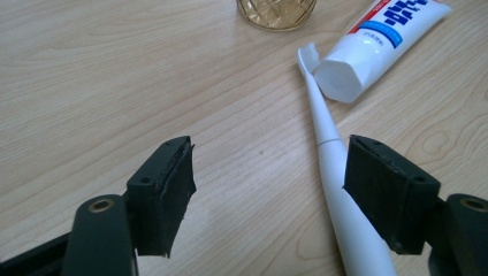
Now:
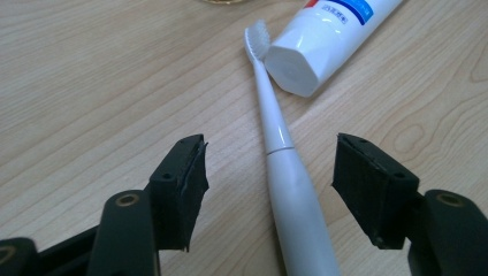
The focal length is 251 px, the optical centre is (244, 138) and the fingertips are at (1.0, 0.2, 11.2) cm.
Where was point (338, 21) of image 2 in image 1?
[377, 43]
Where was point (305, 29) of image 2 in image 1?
[351, 48]
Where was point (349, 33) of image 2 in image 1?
[384, 54]
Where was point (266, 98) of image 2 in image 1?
[317, 101]
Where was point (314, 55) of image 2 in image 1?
[359, 67]
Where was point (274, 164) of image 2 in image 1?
[324, 153]
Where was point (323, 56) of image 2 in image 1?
[366, 69]
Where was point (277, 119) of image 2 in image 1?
[327, 117]
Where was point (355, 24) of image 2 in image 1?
[389, 47]
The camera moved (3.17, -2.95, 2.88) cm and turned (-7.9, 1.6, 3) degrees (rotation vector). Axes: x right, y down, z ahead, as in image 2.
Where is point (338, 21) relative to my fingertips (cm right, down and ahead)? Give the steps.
Same point in image 1: (377, 43)
Lens distortion: small
With the camera's turn undone = (377, 43) rotated by (7.9, -1.6, -3) degrees = (370, -4)
Shift in x = 370 − 338 = 32 px
Pixels from centre = 370 − 244 = 126 px
Depth = (focal length × move right − pixels from centre × move ahead) / shift = (251 × 3.17 − 126 × 2.88) / 32 = (795.67 − 362.88) / 32 = 432.79 / 32 = 13.5 cm
Right of the camera = (x − centre x) × depth / focal length = (338 − 244) × 13.5 / 251 = 5.1 cm
Down from the camera = (y − centre y) × depth / focal length = (21 − 138) × 13.5 / 251 = -6.3 cm
From the fingertips = (right, down, depth) − fingertips = (5.1, -6.3, 13.5) − (1.0, 0.2, 11.2) = (4.1, -6.5, 2.3) cm
Between the fingers? no
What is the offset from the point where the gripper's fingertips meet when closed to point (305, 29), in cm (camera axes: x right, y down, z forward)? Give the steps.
Same point in image 1: (351, 48)
Lens distortion: small
With the camera's turn undone = (351, 48) rotated by (7.9, -1.6, -3) degrees = (343, 2)
Shift in x = 343 − 305 = 38 px
Pixels from centre = 343 − 244 = 99 px
Depth = (focal length × move right − pixels from centre × move ahead) / shift = (251 × 3.17 − 99 × 2.88) / 38 = (795.67 − 285.12) / 38 = 510.55 / 38 = 13.4 cm
Right of the camera = (x − centre x) × depth / focal length = (305 − 244) × 13.4 / 251 = 3.3 cm
Down from the camera = (y − centre y) × depth / focal length = (29 − 138) × 13.4 / 251 = -5.8 cm
From the fingertips = (right, down, depth) − fingertips = (3.3, -5.8, 13.4) − (1.0, 0.2, 11.2) = (2.3, -6.0, 2.2) cm
Between the fingers? no
